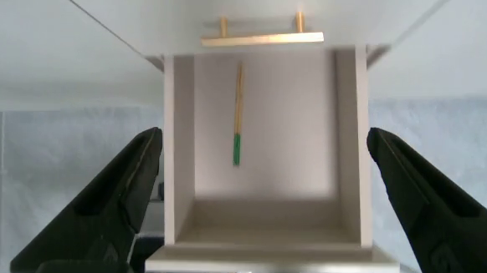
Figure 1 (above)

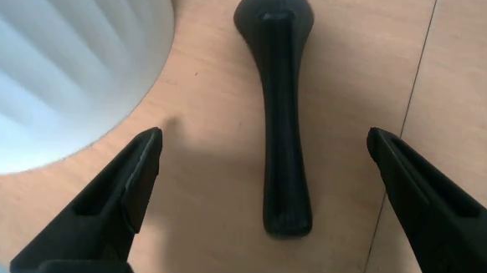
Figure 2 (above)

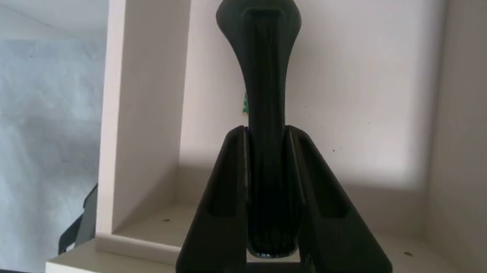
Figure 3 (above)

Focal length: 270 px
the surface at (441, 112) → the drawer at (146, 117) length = 317mm.
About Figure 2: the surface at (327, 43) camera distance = 172mm.
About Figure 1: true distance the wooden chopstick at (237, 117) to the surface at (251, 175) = 127mm.
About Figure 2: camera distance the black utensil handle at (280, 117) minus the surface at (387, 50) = -33mm.
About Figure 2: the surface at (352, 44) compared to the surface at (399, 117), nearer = The surface at (399, 117).
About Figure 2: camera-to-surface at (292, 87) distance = 139mm.
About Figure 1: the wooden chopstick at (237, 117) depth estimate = 569mm.
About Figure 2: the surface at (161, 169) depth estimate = 139mm.
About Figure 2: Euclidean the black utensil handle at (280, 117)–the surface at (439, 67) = 105mm.
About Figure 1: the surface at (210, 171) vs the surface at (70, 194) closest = The surface at (210, 171).
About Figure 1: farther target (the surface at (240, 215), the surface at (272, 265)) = The surface at (240, 215).
